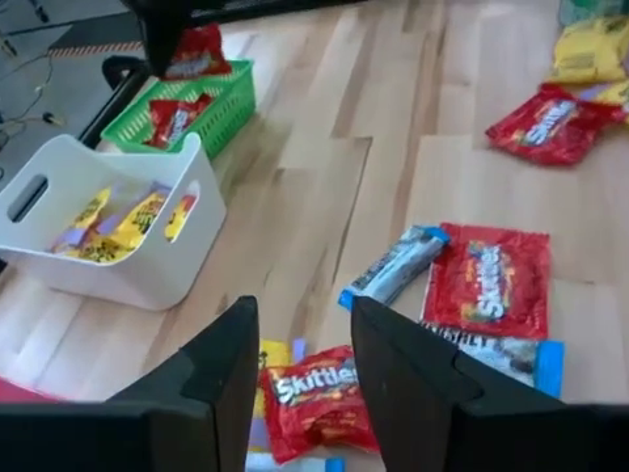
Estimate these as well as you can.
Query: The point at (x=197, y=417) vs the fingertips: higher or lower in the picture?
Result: lower
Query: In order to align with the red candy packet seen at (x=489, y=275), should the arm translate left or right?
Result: right
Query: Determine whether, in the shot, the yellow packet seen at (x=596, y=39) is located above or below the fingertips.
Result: above
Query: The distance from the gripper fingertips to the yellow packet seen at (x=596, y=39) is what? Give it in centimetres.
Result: 42.5
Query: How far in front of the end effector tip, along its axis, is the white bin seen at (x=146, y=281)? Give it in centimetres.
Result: 19.0
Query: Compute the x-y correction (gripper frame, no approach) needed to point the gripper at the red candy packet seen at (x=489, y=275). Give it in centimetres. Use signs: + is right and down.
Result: (13.7, 6.3)
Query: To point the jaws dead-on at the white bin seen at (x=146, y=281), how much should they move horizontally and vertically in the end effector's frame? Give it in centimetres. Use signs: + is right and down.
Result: (-10.1, 8.1)
